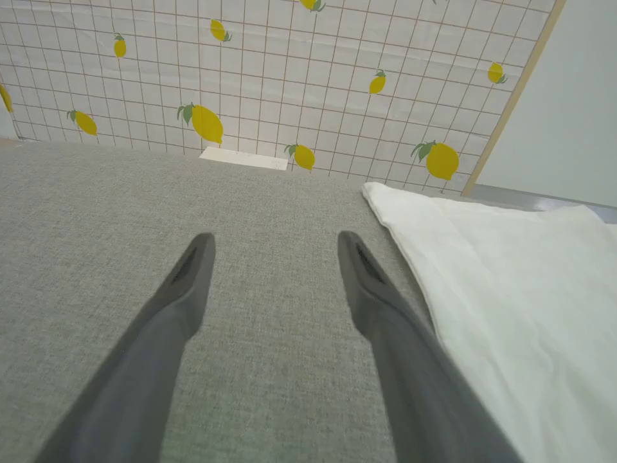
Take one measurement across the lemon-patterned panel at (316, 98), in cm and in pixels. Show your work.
Physical span ≈ 126.1 cm
Opposite edges: (12, 98), (517, 98)
Span in pixels = 517 - 12 = 505 px
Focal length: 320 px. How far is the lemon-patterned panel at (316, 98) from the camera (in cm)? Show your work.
Depth = focal length × physical span / span in pixels = 320 × 126.1 / 505 = 79.9 cm
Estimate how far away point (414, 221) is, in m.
0.253
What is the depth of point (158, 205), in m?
0.246
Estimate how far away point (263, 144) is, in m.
0.825
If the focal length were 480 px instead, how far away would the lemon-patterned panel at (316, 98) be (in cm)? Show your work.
Depth = focal length × physical span / span in pixels = 480 × 126.1 / 505 = 119.9 cm
